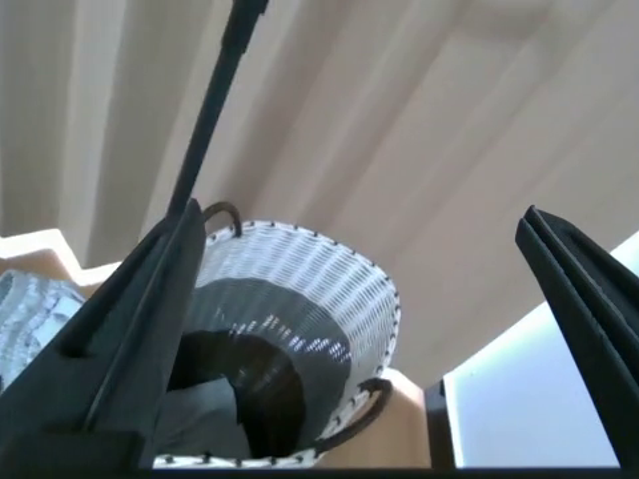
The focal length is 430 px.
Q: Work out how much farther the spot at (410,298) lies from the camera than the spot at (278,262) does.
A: 25.1 centimeters behind.
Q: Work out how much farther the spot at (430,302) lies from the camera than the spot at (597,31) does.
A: 36.8 centimeters behind.
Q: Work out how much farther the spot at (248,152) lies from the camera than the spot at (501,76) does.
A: 11.8 centimeters behind.
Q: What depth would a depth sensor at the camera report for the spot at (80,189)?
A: Somewhere near 90.5 centimeters.
